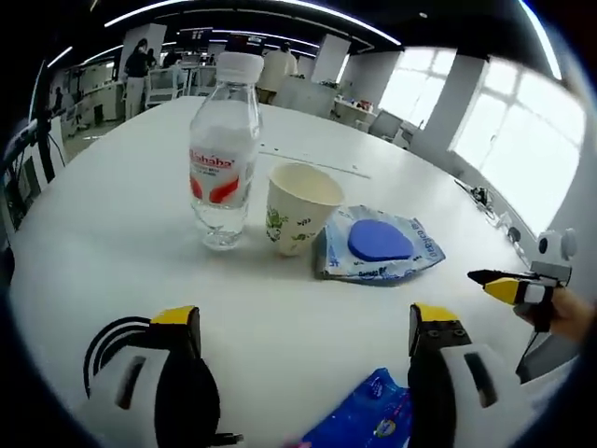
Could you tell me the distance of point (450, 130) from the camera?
1.98 metres

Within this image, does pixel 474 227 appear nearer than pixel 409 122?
Yes

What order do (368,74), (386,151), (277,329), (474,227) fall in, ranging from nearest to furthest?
(277,329), (474,227), (386,151), (368,74)

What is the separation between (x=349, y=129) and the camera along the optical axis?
33.84 inches

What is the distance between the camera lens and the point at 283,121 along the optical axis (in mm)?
616

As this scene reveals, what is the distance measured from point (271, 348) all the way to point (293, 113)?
868 mm

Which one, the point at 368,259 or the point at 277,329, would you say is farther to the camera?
the point at 368,259

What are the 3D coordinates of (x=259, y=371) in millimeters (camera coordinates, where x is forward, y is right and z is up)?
(117, -35, -115)

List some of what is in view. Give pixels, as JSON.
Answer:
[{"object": "coiled cable", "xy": [107, 338]}, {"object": "blue packet", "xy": [367, 421]}]

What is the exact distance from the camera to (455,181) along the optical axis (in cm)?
104.2

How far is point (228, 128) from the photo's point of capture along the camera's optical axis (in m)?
0.11

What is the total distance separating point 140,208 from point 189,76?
10.387 feet

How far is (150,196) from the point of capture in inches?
8.14

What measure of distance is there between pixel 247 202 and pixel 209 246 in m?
0.07

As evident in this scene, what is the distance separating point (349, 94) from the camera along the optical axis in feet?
15.92

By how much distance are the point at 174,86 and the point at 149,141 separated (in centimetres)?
245.8

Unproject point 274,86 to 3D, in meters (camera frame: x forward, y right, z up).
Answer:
(2.086, -0.389, 1.747)

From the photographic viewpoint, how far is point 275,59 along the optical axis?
1851mm
